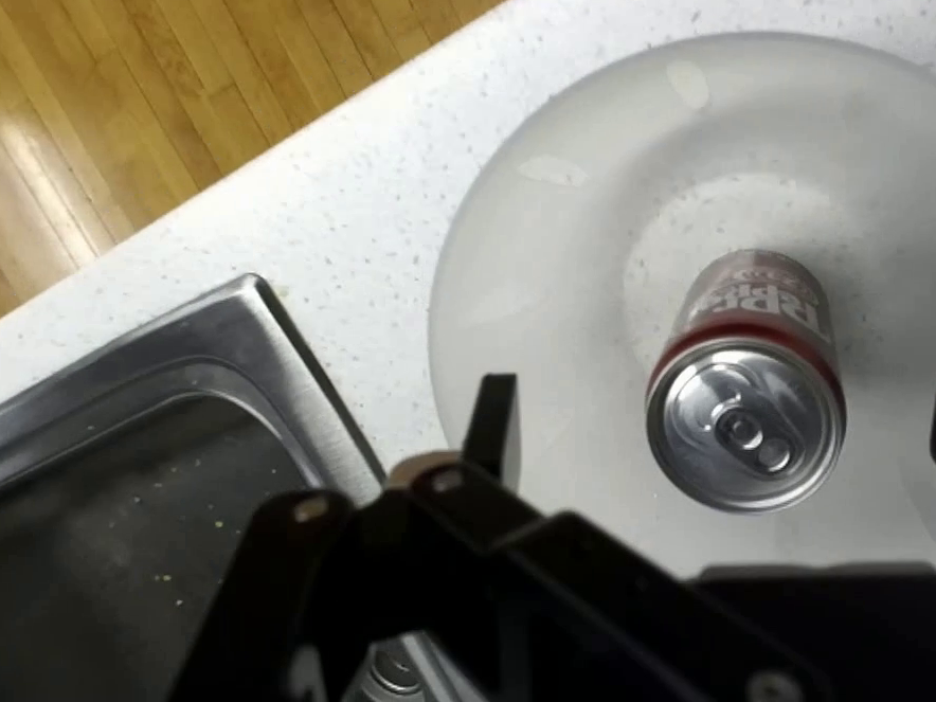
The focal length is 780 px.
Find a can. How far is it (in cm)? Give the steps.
Pixel: (747, 412)
Edges: (650, 381), (839, 381)
Size in the image = 839 - 650 = 189 px
Real size ≈ 4.7 cm
Distance = focal length × real size / size in the image = 780 × 4.7 / 189 = 19.4 cm
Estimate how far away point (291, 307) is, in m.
0.364
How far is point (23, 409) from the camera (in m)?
0.418
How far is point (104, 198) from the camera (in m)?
1.428
